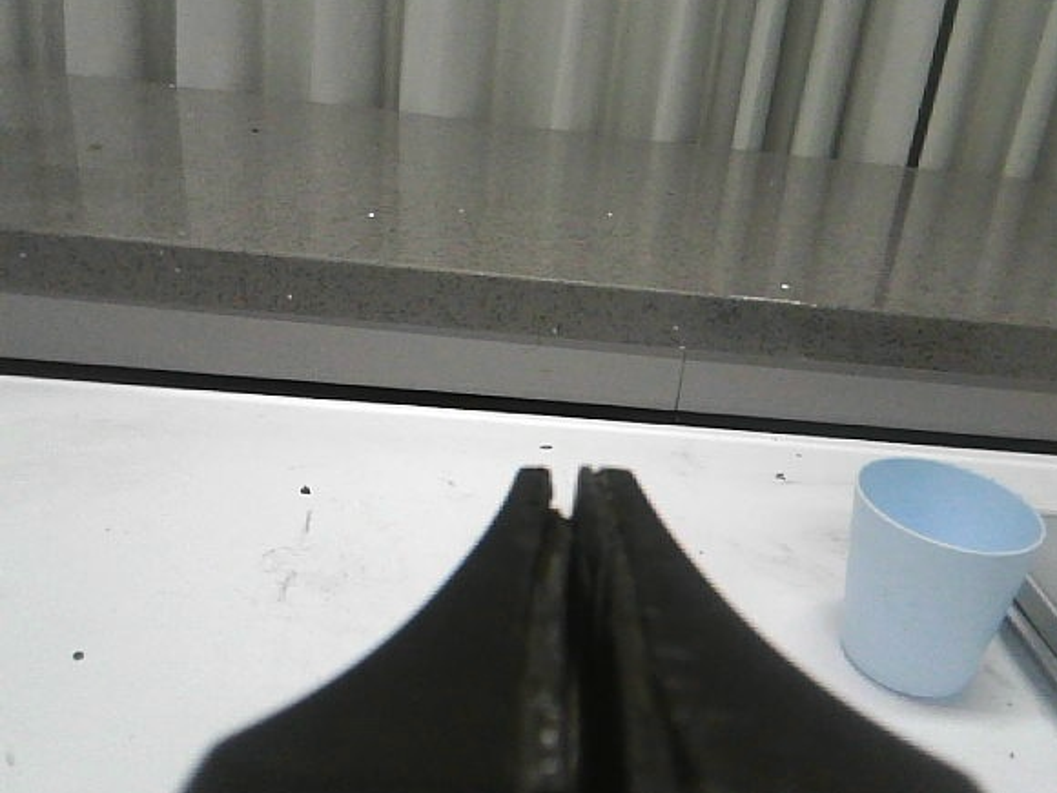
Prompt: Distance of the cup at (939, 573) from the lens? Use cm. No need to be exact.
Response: 36 cm

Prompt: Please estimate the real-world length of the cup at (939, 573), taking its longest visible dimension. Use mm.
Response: 103 mm

